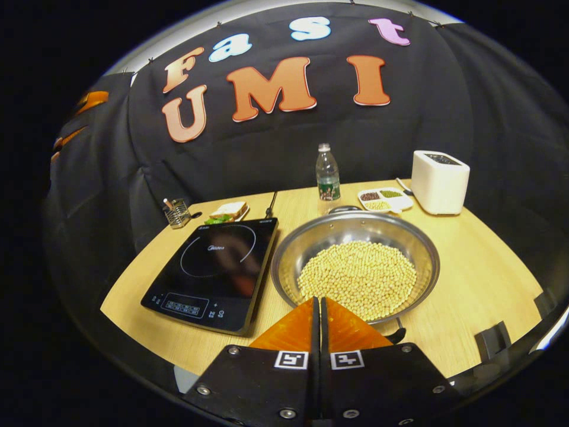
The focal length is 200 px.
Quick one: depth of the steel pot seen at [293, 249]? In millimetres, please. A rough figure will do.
roughly 324 mm
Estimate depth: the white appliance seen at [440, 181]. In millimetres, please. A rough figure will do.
roughly 336 mm
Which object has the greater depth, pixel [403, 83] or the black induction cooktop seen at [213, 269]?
pixel [403, 83]
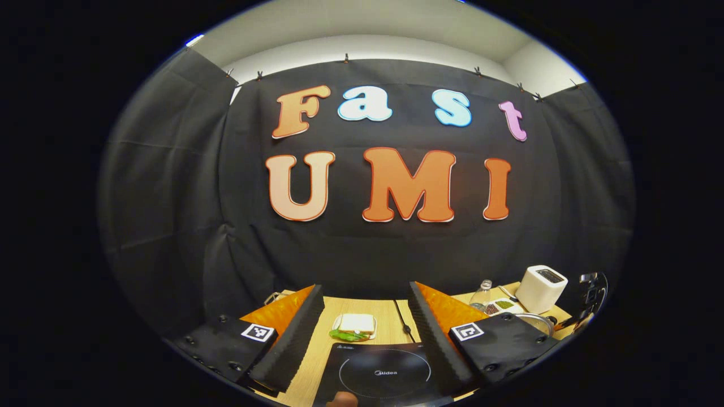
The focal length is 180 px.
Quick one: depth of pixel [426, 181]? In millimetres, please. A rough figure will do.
roughly 620 mm
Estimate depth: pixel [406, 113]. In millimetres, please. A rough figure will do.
roughly 646 mm
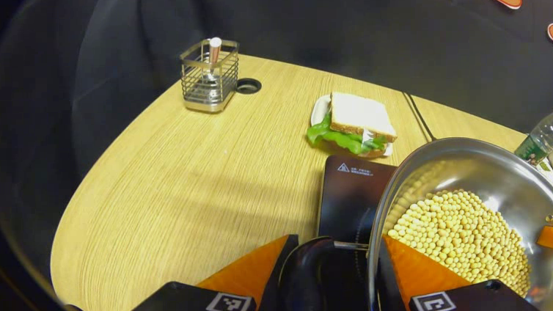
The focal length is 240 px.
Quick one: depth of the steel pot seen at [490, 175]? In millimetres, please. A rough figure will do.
roughly 177 mm
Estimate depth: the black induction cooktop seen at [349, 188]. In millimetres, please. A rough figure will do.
roughly 213 mm
